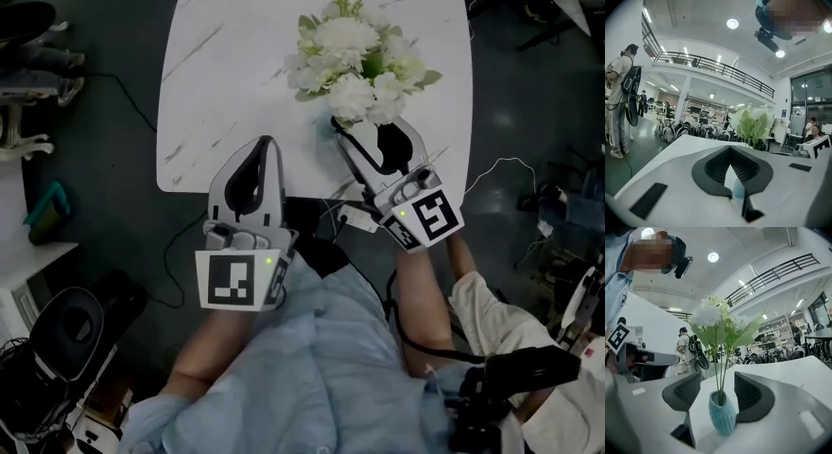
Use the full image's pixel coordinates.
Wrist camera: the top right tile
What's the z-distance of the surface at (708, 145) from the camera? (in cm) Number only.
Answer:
53.7
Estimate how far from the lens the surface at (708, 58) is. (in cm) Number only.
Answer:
288.6
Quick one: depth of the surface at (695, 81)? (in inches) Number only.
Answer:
125.8
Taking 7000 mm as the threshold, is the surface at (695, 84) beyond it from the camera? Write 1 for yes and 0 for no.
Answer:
0
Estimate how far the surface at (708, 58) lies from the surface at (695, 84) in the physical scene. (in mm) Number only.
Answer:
1552
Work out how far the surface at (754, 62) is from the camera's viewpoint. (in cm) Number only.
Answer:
325.8
